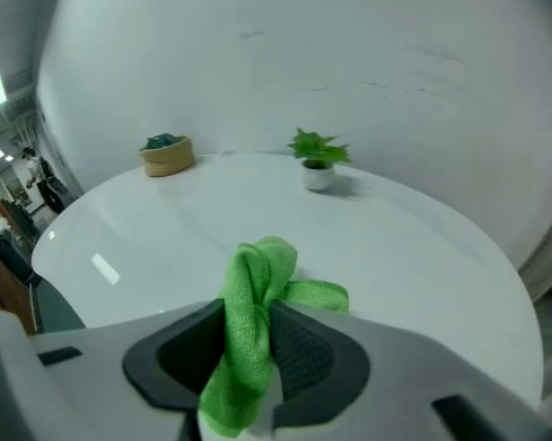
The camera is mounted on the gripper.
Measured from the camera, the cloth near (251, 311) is 9.5 cm away.
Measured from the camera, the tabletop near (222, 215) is 26.4 cm away.
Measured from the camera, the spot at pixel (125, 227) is 25.6 cm away.
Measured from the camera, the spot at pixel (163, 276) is 17.8 cm away.
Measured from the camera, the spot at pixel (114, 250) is 20.9 cm away.
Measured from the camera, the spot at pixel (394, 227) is 22.4 cm away.
